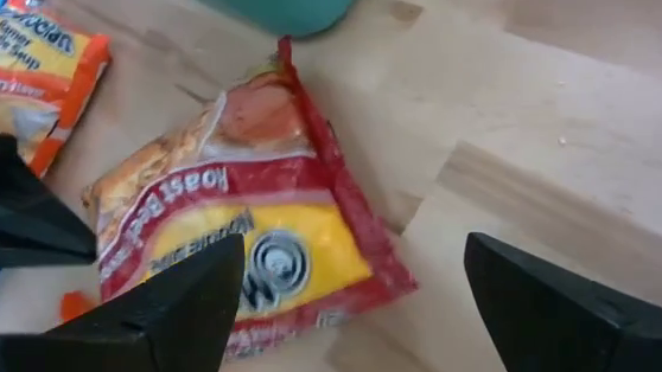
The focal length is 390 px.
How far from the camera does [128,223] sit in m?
0.164

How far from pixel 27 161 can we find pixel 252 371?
21.0cm

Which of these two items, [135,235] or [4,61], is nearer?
[135,235]

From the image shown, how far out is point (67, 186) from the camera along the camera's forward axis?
267 mm

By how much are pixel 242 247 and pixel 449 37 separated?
118 millimetres

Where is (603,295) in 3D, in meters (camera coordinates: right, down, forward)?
(0.050, 0.020, 0.072)

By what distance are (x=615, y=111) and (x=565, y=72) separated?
21 mm

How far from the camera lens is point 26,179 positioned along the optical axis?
0.196 meters

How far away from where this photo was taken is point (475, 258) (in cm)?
10.3

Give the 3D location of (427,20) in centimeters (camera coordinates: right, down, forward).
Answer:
(4.0, -6.9, 16.5)

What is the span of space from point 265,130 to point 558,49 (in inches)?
4.37

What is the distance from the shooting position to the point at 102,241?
16.9 cm

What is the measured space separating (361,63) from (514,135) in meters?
0.073

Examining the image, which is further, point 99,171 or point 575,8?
point 99,171

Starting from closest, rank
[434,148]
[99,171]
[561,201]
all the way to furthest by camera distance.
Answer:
[561,201] → [434,148] → [99,171]

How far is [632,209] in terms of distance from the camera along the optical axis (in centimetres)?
12.0

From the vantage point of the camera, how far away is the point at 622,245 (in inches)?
4.71

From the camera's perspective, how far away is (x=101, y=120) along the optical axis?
0.263 meters

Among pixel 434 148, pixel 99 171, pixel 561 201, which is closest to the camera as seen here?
pixel 561 201

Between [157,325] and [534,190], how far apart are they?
12.3 centimetres

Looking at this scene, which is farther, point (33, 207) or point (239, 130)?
point (33, 207)

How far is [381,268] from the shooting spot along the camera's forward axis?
0.137 m

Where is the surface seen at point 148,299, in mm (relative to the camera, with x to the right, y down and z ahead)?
(-32, 20, 69)
